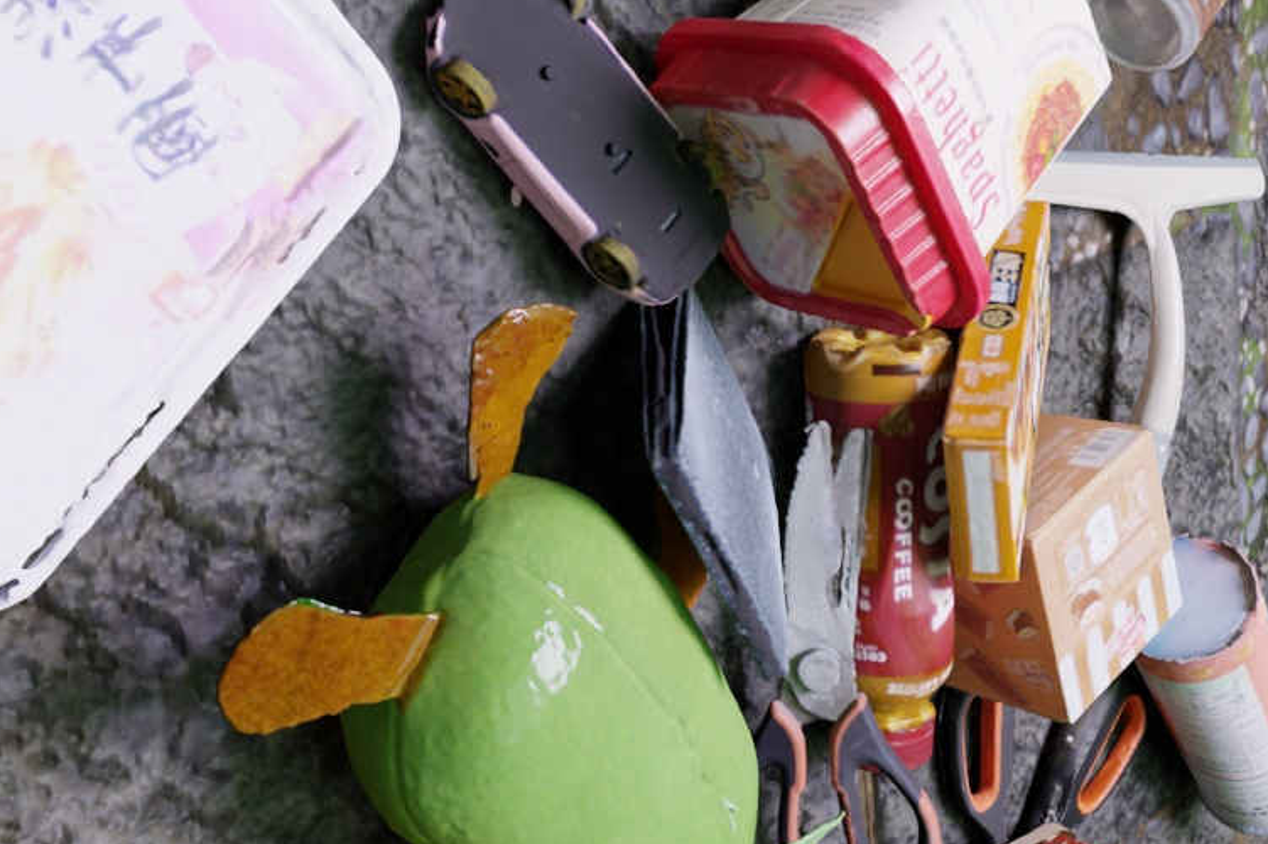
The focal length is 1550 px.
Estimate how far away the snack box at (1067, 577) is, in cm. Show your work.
Edges: (1151, 432), (1006, 704)
Physical size ≈ 13.4 cm
Size in the image = √((1151 - 1006)² + (704 - 432)²) = 308 px
Distance = focal length × physical size / size in the image = 1550 × 13.4 / 308 = 67.4 cm
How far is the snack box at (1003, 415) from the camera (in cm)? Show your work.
Edges: (1017, 213), (972, 581)
Physical size ≈ 14.7 cm
Size in the image = √((1017 - 972)² + (581 - 213)²) = 371 px
Distance = focal length × physical size / size in the image = 1550 × 14.7 / 371 = 61.4 cm
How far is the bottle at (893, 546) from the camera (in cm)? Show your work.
Edges: (915, 333), (913, 768)
Physical size ≈ 17.2 cm
Size in the image = √((915 - 913)² + (768 - 333)²) = 435 px
Distance = focal length × physical size / size in the image = 1550 × 17.2 / 435 = 61.3 cm
